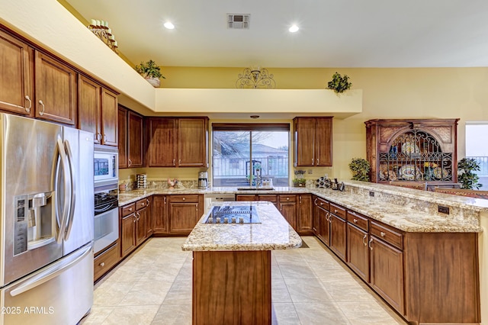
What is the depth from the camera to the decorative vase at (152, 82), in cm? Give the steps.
Opposite edges: (145, 79), (160, 80)
Real span across the line of sight ≈ 27.2 cm
Span in pixels = √((160 − 145)² + (80 − 79)²) = 15 px
Focal length ≈ 220 px
Distance from the camera = focal length × real span / span in pixels = 220 × 27.2 / 15 = 398.9 cm
